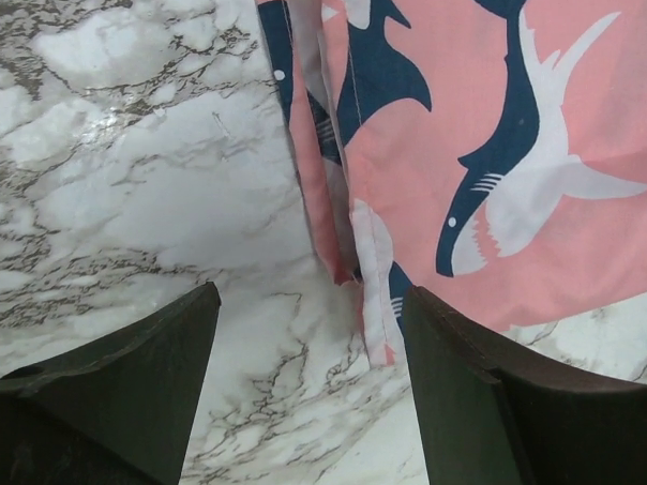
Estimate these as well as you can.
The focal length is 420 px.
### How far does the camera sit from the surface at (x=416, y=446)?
9.6 in

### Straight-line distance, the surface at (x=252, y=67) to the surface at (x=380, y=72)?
1.9 in

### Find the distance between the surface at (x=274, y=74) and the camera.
6.1 in

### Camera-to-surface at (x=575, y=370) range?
3.0 in

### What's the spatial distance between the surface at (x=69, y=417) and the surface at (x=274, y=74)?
5.1 in

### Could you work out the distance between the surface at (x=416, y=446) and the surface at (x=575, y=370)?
7.6 in

